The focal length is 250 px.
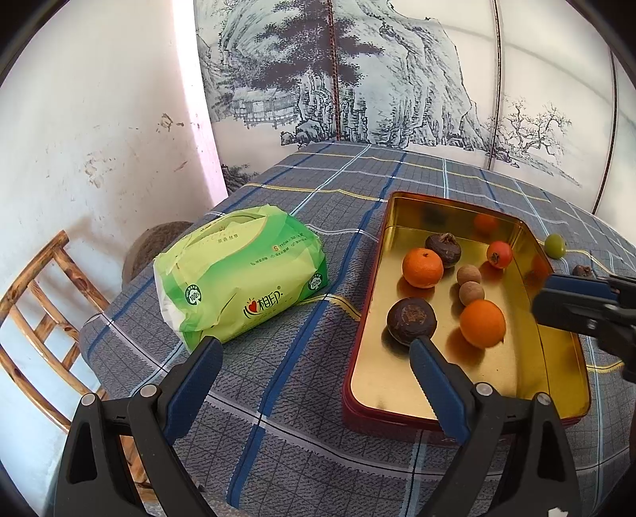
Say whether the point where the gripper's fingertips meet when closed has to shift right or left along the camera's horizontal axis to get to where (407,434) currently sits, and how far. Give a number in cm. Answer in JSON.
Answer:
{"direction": "right", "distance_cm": 5.0}

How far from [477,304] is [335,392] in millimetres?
124

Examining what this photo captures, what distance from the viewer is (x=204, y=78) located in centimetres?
62.2

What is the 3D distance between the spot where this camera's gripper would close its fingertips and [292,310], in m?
0.069

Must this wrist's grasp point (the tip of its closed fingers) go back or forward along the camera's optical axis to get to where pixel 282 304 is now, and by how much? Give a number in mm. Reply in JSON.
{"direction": "forward", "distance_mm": 56}

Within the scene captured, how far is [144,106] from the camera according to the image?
537 millimetres

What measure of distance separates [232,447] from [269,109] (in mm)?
865

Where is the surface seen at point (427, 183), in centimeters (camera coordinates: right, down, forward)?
(20.6, -16.0, 40.0)

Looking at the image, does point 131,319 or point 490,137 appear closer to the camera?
point 131,319

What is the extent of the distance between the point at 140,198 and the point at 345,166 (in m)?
0.698

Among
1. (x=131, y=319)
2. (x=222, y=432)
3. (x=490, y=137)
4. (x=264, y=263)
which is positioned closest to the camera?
(x=222, y=432)

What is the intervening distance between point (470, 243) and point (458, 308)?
113 millimetres

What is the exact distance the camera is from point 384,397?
5.69 inches

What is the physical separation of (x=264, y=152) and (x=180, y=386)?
2.890 ft

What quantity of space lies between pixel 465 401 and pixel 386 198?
33.0cm

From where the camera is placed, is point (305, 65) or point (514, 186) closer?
point (514, 186)

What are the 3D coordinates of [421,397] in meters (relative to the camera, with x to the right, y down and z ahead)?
(0.072, 0.087, 0.141)

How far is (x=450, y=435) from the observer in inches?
2.45

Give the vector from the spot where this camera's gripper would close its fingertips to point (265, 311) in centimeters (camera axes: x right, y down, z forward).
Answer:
(-3.7, -0.4, 4.7)

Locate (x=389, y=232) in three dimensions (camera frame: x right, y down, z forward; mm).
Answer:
(85, -43, 274)

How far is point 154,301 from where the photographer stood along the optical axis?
0.718 feet

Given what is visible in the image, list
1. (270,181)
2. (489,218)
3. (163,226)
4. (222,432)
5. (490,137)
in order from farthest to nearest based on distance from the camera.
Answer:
(163,226), (490,137), (270,181), (489,218), (222,432)

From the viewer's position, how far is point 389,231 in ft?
0.901

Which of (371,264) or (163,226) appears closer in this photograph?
(371,264)

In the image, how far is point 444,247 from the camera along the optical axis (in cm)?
22.1

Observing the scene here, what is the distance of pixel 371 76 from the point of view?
0.528 metres

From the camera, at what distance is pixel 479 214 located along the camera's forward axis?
0.779 ft
